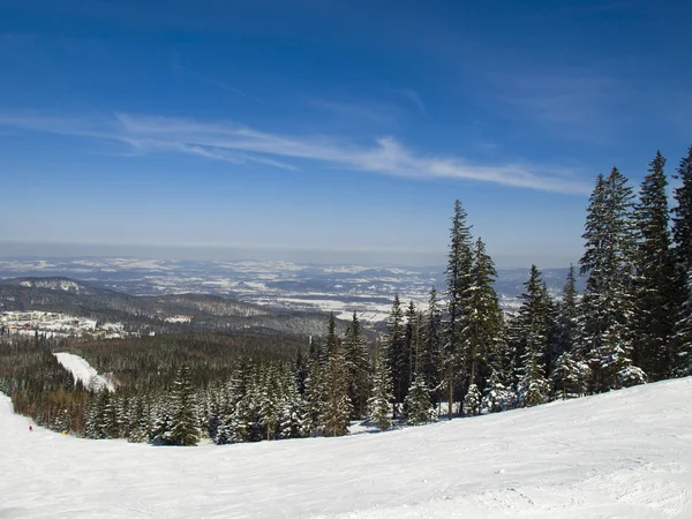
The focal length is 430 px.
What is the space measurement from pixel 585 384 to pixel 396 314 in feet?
62.5

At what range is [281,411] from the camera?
145 ft

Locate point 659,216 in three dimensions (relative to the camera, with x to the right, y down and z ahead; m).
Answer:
(21.63, -2.99, 29.39)

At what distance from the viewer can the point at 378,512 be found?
9641 mm

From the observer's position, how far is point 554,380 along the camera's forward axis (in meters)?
37.0

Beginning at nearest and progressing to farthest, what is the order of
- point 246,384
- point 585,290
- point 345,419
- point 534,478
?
point 534,478
point 585,290
point 345,419
point 246,384

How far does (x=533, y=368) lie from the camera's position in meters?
31.1

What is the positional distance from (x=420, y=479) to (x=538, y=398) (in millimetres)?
21915

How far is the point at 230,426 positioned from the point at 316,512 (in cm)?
4181

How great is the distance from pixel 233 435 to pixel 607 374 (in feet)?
123

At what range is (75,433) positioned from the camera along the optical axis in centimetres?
7994

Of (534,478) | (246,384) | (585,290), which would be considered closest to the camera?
(534,478)

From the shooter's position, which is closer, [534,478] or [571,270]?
[534,478]

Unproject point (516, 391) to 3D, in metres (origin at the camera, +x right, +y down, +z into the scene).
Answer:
(14.51, 11.26, 36.28)

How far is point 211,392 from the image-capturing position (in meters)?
73.2

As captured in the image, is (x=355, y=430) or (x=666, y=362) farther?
(x=355, y=430)

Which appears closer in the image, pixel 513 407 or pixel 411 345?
pixel 513 407

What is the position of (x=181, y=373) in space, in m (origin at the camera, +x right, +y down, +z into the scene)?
(-17.78, 12.29, 46.03)

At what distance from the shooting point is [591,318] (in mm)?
29094

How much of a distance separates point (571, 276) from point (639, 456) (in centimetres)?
3306

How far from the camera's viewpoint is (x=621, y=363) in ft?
88.7

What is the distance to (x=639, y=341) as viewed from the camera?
1176 inches

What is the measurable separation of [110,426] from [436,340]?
47709 mm
